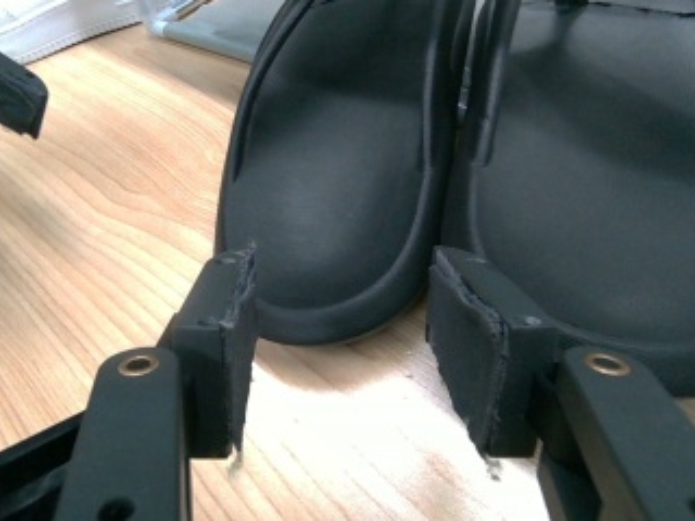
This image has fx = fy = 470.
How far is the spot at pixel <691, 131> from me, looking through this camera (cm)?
Estimated at 16.7 centimetres.
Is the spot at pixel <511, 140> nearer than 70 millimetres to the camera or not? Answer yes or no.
no
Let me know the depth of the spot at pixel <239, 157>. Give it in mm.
I'd estimate 195 millimetres.
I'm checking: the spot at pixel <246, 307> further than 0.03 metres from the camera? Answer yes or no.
yes
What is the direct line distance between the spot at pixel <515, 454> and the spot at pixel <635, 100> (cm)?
Straight line: 15.7 centimetres.
